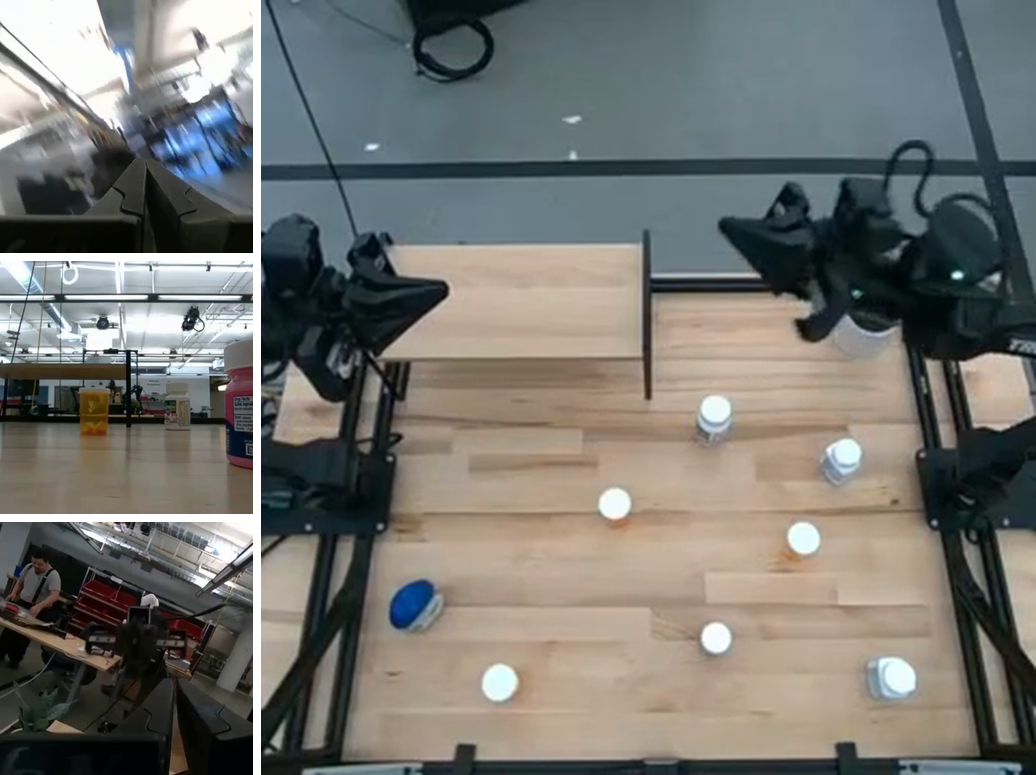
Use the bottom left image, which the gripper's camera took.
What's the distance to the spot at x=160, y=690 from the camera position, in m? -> 0.088 m, roughly.
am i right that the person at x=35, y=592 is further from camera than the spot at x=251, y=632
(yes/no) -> No
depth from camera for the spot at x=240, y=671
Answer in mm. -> The depth is 4699 mm.
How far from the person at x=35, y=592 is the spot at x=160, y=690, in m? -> About 3.153 m.
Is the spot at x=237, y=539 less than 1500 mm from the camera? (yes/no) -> No
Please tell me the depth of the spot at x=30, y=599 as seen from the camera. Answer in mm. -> About 2961 mm.
